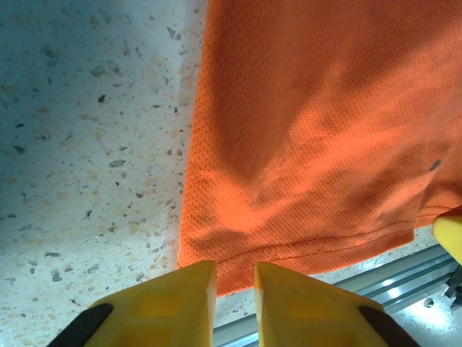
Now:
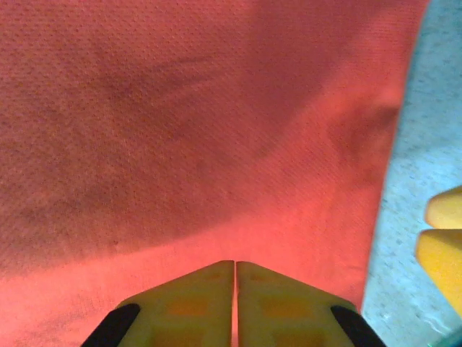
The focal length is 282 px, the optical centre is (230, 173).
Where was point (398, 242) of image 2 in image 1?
out of view
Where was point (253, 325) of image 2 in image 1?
on the gripper
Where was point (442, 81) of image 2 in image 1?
out of view
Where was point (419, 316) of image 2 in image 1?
out of view
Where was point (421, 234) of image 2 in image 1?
moved
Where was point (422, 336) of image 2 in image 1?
out of view
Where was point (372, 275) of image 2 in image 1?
out of view
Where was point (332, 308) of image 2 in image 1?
on the gripper
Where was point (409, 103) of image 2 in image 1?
out of view
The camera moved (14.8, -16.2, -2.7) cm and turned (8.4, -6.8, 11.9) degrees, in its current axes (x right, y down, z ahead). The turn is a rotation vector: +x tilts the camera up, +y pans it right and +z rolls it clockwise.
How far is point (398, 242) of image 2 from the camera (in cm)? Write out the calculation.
Same point in image 1: out of view, so can't triangulate
Depth by eye ≈ 20.8 cm
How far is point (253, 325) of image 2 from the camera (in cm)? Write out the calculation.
Same point in image 1: it moves with the camera, so can't triangulate
Depth by eye ≈ 5.7 cm
